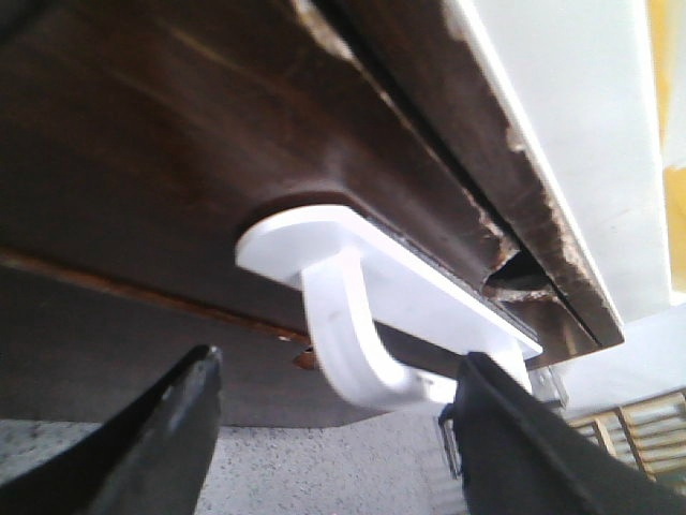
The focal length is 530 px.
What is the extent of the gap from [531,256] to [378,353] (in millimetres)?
73

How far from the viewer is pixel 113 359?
164mm

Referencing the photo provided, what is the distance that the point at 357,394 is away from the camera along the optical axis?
0.119 metres

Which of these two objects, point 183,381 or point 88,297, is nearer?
point 183,381

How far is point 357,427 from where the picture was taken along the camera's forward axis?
442 mm

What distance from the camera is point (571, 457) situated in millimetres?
75

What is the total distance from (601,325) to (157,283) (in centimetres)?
21.2

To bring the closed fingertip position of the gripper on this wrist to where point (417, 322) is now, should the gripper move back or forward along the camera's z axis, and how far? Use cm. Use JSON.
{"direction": "forward", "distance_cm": 6.1}

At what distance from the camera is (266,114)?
0.087 meters

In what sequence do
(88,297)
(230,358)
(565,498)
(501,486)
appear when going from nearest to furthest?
(565,498) < (501,486) < (88,297) < (230,358)

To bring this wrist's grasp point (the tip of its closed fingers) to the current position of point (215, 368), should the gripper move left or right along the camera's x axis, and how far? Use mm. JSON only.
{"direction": "left", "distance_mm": 23}

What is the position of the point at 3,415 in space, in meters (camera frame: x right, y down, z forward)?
(-0.122, 0.064, 0.191)

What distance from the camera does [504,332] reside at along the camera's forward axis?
210mm

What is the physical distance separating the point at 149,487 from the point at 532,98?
9.5cm

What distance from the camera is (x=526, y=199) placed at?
13.2 centimetres

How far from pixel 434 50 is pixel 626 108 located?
0.187 feet

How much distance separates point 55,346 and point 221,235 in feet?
0.222

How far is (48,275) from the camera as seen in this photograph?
0.376 ft

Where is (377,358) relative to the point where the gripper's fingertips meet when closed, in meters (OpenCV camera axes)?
(0.008, -0.006, 0.002)

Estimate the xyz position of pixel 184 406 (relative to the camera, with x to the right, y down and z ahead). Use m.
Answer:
(-0.026, 0.028, 0.087)

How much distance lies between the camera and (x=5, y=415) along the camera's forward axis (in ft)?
0.623

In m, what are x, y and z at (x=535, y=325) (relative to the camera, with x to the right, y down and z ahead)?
(0.084, 0.039, 0.234)

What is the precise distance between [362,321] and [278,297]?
0.037 metres

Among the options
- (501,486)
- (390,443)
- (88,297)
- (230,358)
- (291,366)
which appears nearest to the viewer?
(501,486)

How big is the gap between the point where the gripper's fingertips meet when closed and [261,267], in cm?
3.3

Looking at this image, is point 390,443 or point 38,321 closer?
point 38,321

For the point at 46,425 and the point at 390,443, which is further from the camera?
the point at 390,443
